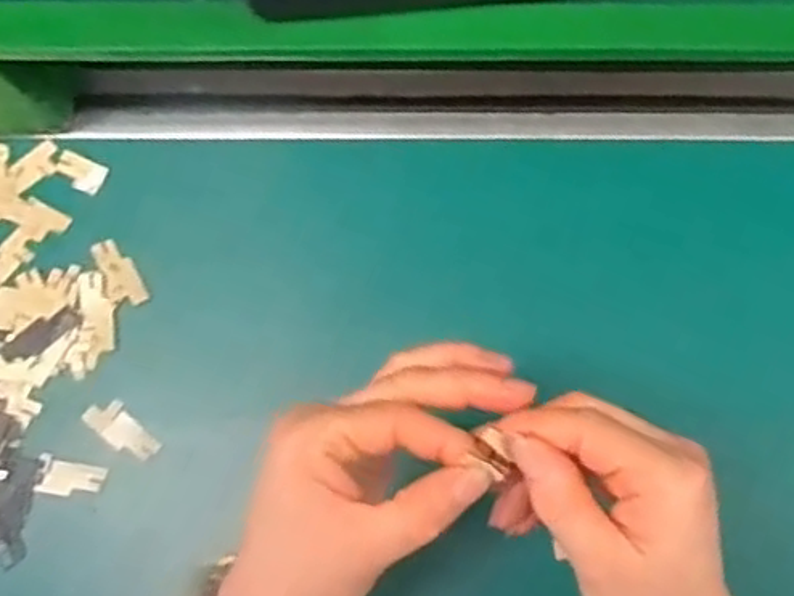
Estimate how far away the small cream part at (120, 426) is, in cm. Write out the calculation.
Opposite edges: (94, 405), (148, 459)
True span ≈ 3.8 cm
Span in the image = sqrt((148 - 94)^2 + (459 - 405)^2) = 76 px
Focal length ≈ 930 px
Depth = focal length * true span / span in the image = 930 * 3.8 / 76 = 46.5 cm
